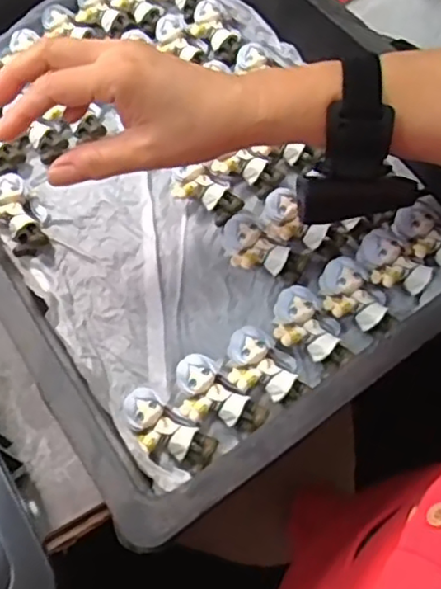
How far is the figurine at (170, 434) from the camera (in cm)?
40.0
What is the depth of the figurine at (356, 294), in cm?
43.1
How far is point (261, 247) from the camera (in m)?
0.44
